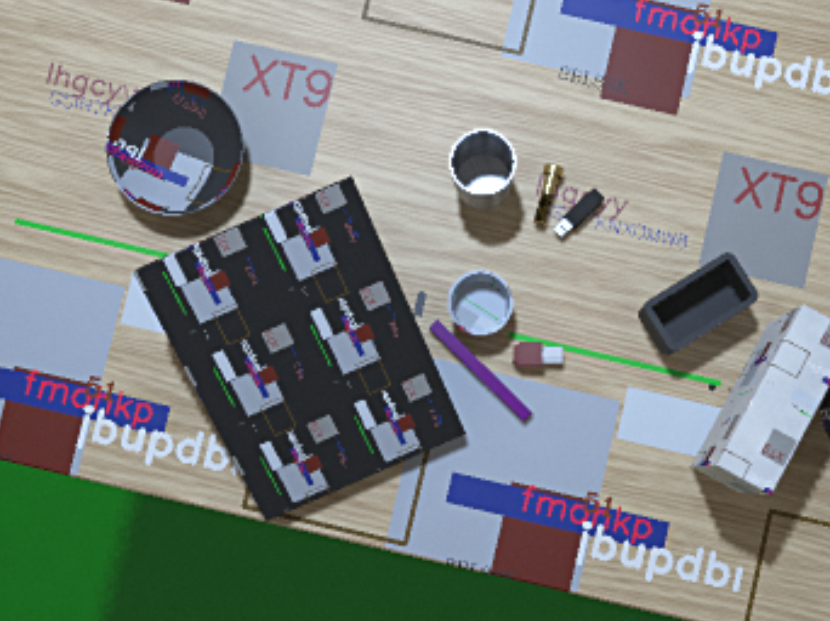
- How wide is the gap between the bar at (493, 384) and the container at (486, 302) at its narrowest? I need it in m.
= 0.007
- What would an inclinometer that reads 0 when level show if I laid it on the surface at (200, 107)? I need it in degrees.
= 40
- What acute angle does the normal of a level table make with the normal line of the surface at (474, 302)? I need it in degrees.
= 1
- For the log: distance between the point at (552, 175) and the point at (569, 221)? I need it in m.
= 0.037
